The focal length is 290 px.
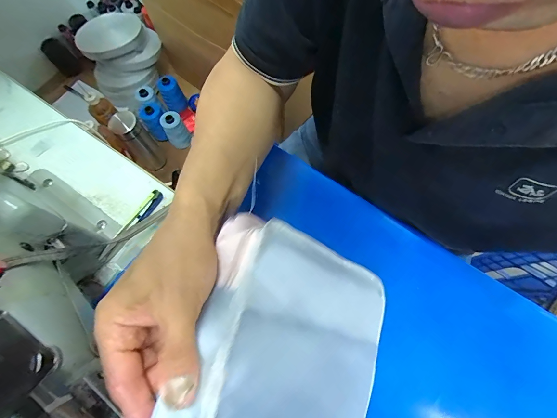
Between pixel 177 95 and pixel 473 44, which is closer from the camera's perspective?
pixel 473 44

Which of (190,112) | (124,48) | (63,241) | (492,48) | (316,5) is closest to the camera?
(492,48)

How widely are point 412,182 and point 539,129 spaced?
0.140 meters

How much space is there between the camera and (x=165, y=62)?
0.955 m

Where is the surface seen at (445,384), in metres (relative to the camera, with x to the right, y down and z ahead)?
(0.215, 0.225, 0.368)

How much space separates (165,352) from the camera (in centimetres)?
17.3

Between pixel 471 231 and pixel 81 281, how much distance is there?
1.529ft

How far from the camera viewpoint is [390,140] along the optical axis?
28.5 cm

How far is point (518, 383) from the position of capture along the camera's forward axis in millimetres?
334

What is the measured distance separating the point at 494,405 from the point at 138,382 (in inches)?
15.49

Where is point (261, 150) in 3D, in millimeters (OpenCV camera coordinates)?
(-19, -65, 319)

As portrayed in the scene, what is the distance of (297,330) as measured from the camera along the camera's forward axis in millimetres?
236

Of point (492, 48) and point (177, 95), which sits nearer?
point (492, 48)

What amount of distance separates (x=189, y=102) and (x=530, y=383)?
3.478 feet

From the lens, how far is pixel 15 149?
452mm

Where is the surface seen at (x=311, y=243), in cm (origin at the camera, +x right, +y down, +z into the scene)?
(2.9, 3.0, 24.9)

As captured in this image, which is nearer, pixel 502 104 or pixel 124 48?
pixel 502 104

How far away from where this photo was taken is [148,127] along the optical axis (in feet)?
2.953

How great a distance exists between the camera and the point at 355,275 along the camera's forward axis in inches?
12.17

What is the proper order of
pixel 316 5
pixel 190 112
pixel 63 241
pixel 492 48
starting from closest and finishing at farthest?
pixel 492 48
pixel 316 5
pixel 63 241
pixel 190 112

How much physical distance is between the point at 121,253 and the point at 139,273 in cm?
24.7

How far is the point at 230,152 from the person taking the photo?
27.4cm

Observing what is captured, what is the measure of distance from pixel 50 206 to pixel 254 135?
306 mm
